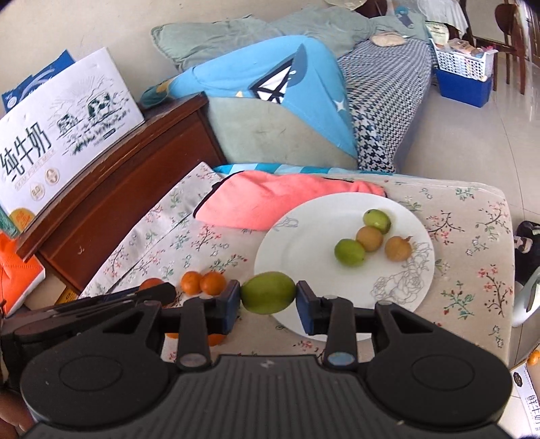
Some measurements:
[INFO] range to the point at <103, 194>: 0.39m.
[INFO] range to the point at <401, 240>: 0.24m.
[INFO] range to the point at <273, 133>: 0.46m.
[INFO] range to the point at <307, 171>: 0.45m.
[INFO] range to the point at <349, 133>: 0.39m.
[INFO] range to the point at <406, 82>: 0.70m.
